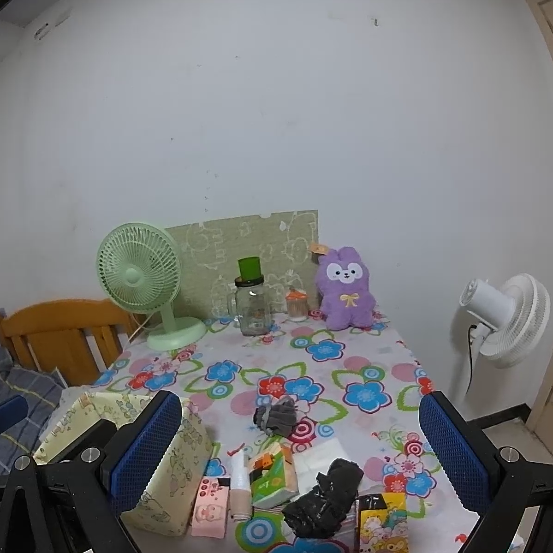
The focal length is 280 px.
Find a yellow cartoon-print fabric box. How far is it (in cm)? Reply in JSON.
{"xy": [163, 511], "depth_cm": 20.5}
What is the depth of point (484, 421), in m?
1.093
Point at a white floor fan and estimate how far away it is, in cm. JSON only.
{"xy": [511, 315], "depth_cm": 63.8}
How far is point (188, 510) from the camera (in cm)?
25.5
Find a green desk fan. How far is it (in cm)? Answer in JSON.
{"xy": [137, 263], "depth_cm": 53.6}
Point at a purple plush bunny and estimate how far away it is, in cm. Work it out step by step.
Pixel: (342, 276)
Edges: (321, 293), (368, 284)
Size in the image = sqrt((368 - 321)**2 + (293 - 284)**2) = 48 px
True size ~ 12.3 cm
Depth = focal length * true size / size in the image = 280 * 12.3 / 48 = 71.8 cm
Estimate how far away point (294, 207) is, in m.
0.733
